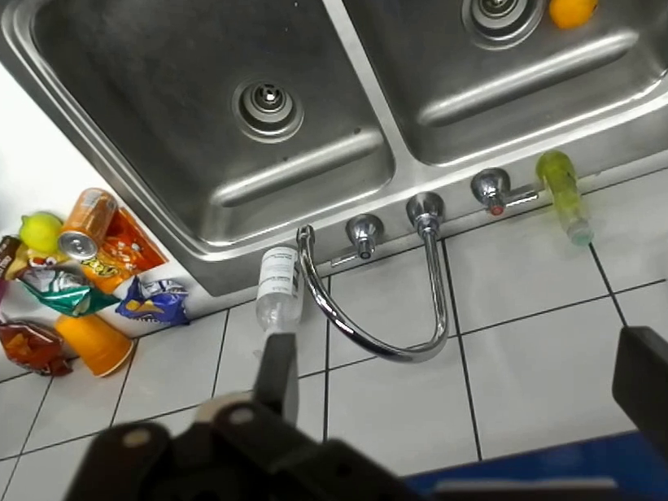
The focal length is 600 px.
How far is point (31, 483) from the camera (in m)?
0.959
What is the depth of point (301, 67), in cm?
86.2
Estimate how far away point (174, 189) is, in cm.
94.5
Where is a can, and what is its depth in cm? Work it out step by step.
Pixel: (84, 230)
Edges: (69, 214), (106, 233)
Span in the image = sqrt((106 - 69)**2 + (233 - 214)**2) = 42 px
Actual span ~ 6.0 cm
Depth = focal length * actual span / span in the image = 600 * 6.0 / 42 = 85.7 cm
